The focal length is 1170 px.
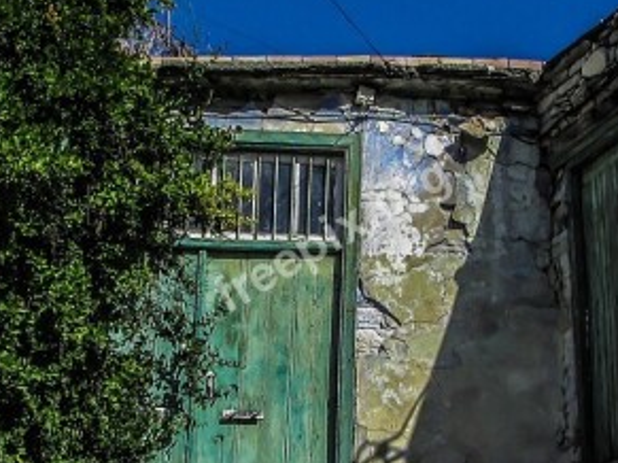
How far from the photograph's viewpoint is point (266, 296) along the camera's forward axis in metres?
8.11

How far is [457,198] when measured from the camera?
8.43 meters

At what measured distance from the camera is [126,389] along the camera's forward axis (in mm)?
6576

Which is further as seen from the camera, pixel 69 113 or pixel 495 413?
pixel 495 413

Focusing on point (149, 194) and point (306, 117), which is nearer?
point (149, 194)

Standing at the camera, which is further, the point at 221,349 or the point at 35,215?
the point at 221,349

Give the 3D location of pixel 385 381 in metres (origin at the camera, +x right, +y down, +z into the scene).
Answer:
(0.53, 1.03, 7.96)

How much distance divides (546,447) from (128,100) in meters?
3.63

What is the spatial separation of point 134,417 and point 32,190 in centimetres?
138

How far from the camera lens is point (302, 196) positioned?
843cm

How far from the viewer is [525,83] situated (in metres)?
8.53

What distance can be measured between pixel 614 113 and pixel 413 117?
1527mm

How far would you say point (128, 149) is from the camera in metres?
6.89

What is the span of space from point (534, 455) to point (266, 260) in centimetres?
230

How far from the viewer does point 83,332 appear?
6.39 meters

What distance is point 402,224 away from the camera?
8.35 meters

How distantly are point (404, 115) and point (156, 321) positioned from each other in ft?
8.06

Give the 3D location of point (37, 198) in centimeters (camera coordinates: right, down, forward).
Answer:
(-149, -17, 654)

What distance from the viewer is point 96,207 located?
665 cm

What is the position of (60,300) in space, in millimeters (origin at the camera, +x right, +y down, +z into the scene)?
(-1343, 379, 6415)

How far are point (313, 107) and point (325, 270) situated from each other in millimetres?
1251
